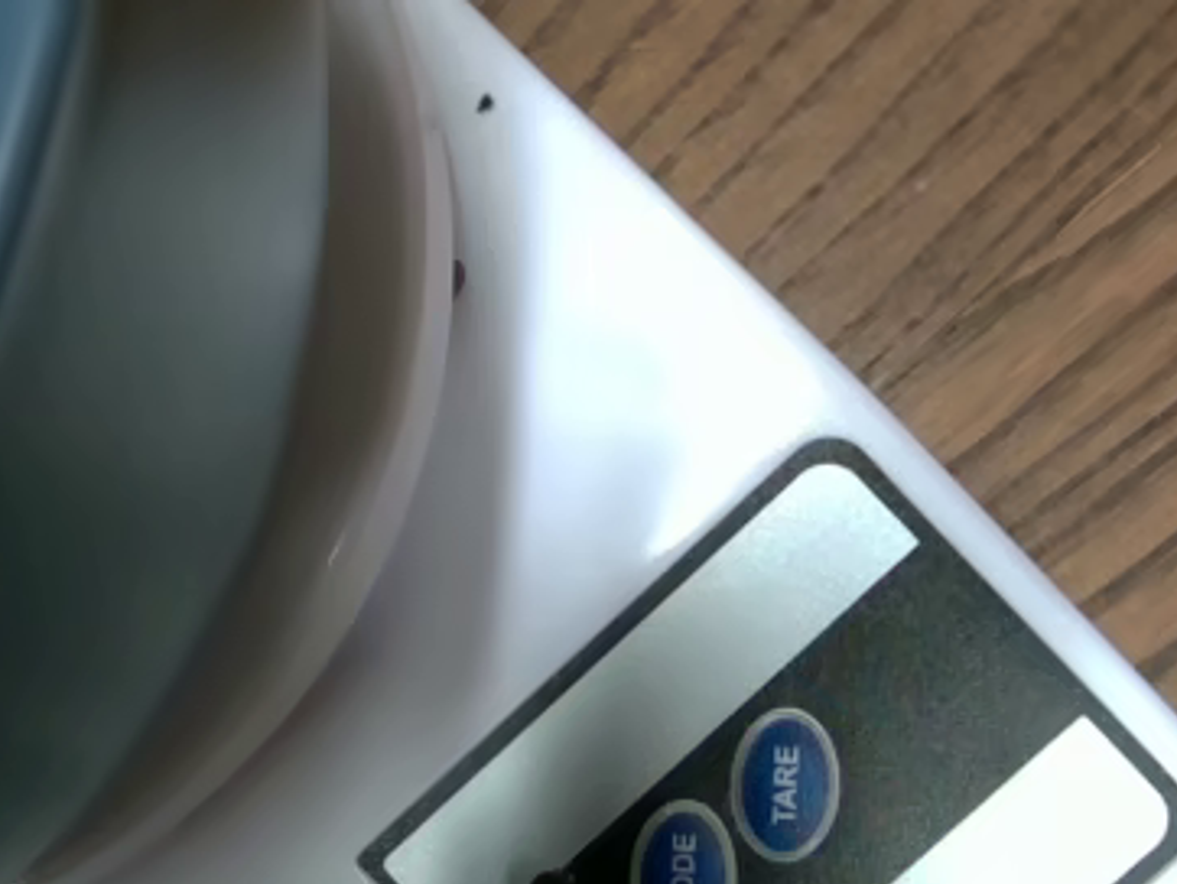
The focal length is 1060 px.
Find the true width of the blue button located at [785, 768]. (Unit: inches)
0.4in
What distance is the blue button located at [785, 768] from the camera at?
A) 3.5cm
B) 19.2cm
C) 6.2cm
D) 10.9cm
D
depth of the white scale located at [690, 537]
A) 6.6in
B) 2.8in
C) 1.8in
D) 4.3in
D
